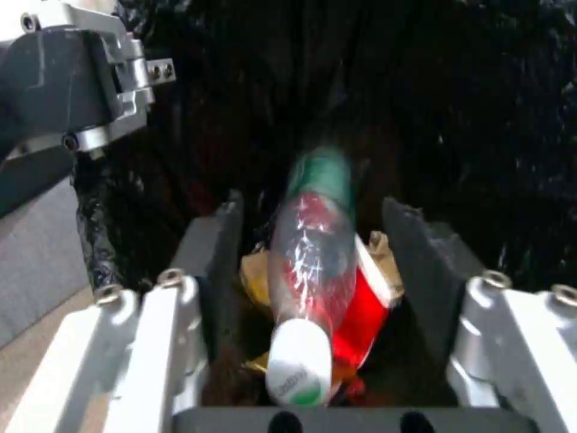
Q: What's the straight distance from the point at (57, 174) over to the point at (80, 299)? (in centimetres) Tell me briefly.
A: The point at (80, 299) lies at a distance from the point at (57, 174) of about 20.4 cm.
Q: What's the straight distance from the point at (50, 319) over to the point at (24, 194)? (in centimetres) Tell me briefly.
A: The point at (24, 194) lies at a distance from the point at (50, 319) of about 20.2 cm.
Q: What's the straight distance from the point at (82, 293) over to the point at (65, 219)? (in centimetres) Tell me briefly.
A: The point at (65, 219) lies at a distance from the point at (82, 293) of about 13.3 cm.
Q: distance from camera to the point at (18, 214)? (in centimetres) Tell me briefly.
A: The distance from the camera to the point at (18, 214) is 44.6 cm.
